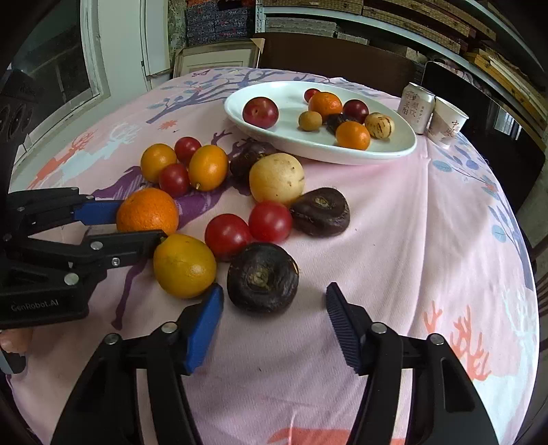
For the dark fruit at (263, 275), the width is 4 centimeters.
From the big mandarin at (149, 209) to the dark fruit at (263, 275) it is 8 centimeters.
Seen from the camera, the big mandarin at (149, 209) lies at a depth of 11 centimeters.
